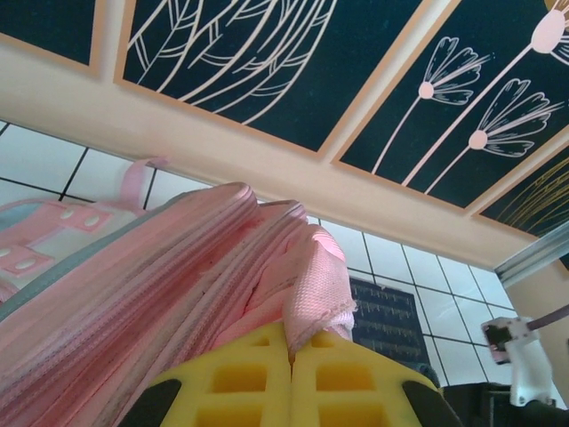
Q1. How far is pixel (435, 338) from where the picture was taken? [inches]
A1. 23.6 inches

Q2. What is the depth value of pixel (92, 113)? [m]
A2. 0.505 metres

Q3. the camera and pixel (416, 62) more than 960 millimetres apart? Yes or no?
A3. no

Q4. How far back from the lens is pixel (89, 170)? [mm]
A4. 495 millimetres

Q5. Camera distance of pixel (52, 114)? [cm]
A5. 49.8 centimetres

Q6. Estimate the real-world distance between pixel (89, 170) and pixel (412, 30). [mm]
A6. 477 millimetres

